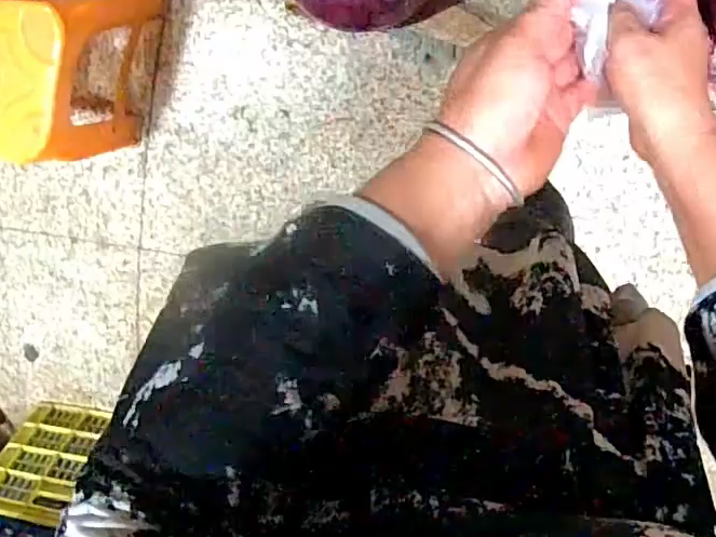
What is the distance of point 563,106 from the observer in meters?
0.348

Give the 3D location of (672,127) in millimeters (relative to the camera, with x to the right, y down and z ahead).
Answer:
(157, -79, 312)

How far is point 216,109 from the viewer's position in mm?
1165

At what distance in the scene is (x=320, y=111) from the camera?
114.3 cm

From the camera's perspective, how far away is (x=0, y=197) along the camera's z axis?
1300mm

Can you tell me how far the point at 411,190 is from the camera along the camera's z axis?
295 millimetres

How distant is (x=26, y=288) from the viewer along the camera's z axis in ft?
4.445

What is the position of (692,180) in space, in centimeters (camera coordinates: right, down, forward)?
(16.7, -5.1, 30.9)

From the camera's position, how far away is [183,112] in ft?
3.870

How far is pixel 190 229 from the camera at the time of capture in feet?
4.059

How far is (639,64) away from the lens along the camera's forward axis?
1.048 feet
